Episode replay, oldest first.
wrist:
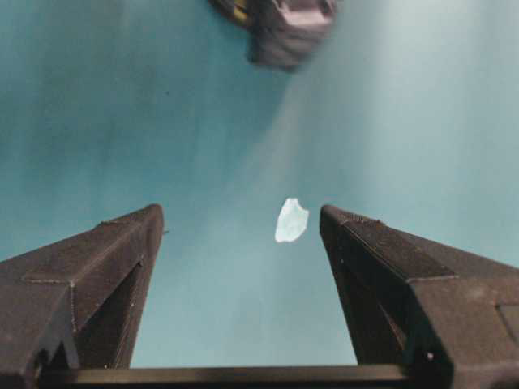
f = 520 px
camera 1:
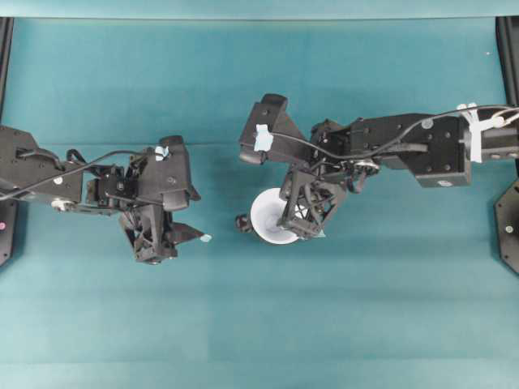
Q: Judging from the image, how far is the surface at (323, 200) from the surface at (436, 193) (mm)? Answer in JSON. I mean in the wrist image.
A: {"result_mm": 45}
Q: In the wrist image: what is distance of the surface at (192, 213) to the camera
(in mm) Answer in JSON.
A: {"result_mm": 199}
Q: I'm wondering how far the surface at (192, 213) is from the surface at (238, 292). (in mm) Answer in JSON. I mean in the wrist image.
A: {"result_mm": 35}
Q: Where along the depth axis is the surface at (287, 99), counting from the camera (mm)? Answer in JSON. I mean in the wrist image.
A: {"result_mm": 207}
